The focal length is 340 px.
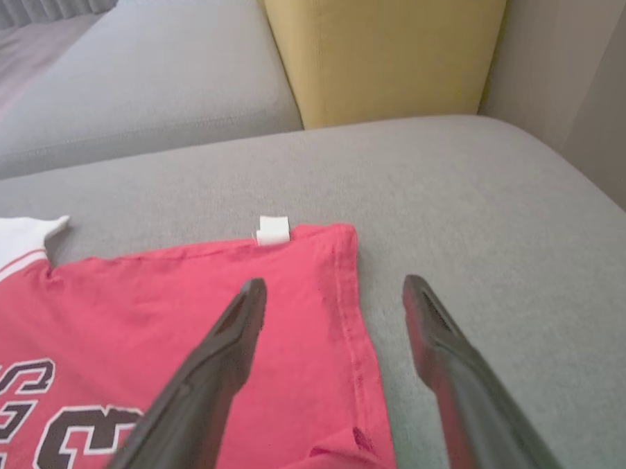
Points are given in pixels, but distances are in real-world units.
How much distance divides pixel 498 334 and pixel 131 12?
1.369 meters

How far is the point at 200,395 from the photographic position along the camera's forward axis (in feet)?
0.226

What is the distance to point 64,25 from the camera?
283.1 cm

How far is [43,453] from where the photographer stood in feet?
0.638

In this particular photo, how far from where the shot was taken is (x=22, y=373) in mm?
227

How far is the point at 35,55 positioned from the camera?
2257 millimetres

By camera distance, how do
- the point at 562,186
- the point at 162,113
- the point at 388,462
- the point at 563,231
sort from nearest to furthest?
the point at 388,462, the point at 563,231, the point at 562,186, the point at 162,113

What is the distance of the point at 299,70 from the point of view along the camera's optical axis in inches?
23.74

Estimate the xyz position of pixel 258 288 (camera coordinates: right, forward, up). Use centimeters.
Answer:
(-1.7, 10.4, -1.7)

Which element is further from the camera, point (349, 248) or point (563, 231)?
point (563, 231)

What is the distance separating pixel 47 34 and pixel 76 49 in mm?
2483

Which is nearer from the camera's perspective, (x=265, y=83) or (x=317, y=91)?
(x=317, y=91)

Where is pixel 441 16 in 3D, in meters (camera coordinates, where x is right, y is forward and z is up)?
(0.182, 0.491, 0.307)

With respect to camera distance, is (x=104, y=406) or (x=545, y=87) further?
(x=545, y=87)

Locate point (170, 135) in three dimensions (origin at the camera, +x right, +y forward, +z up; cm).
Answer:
(-23.9, 59.8, 16.6)

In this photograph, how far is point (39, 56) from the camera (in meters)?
2.228

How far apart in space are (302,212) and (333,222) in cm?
3.3

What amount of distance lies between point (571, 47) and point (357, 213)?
37.9 cm

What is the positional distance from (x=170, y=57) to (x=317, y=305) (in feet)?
2.403

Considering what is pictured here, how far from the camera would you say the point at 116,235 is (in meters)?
0.321

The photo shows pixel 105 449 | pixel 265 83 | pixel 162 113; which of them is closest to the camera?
pixel 105 449

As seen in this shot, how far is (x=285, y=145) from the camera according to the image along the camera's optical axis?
436mm

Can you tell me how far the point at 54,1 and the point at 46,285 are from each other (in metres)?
3.877
